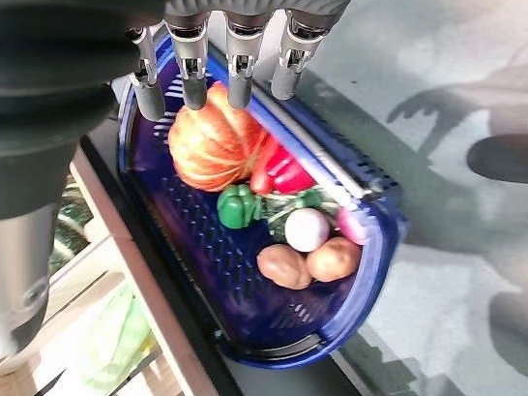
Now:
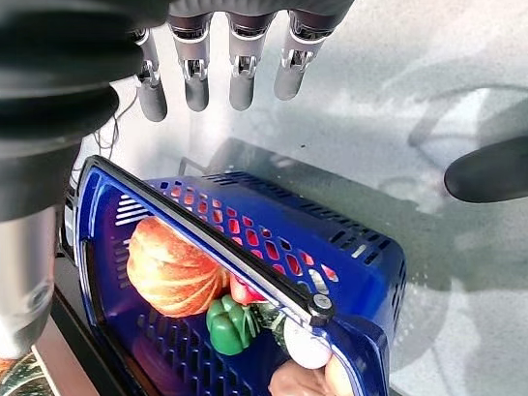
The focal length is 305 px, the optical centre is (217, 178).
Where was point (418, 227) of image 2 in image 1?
[422, 182]
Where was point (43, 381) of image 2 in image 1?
[78, 198]
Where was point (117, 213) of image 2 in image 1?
[173, 81]
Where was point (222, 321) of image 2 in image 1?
[236, 201]
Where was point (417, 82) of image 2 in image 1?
[488, 53]
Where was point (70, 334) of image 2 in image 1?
[103, 173]
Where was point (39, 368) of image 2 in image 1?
[77, 188]
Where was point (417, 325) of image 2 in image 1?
hidden
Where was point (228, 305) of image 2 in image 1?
[243, 191]
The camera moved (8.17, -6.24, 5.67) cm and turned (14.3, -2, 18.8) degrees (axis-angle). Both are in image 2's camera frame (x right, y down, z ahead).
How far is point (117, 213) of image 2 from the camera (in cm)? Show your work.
In image 1: (173, 81)
Lens distortion: small
Without the rotation = (173, 81) rotated by (-14.3, 2, -18.8) degrees = (170, 176)
Shift in x = 170 - 117 = 53 px
Pixels from centre = 170 - 217 = -47 px
Depth = (focal length * move right - pixels from centre * move ahead) / shift = (305 * 8.17 - (-47) * 5.67) / 53 = (2491.85 - (-266.49)) / 53 = 2758.34 / 53 = 52.0 cm
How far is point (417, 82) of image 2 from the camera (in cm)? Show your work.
In image 1: (488, 53)
Lens distortion: small
Without the rotation = (488, 53) rotated by (-14.3, 2, -18.8) degrees = (440, 57)
Shift in y = 57 - 82 = -25 px
Pixels from centre = 57 - 178 = -121 px
Depth = (focal length * move down - pixels from centre * move ahead) / shift = (305 * (-6.24) - (-121) * 5.67) / (-25) = (-1903.2 - (-686.07)) / (-25) = -1217.13 / (-25) = 48.7 cm
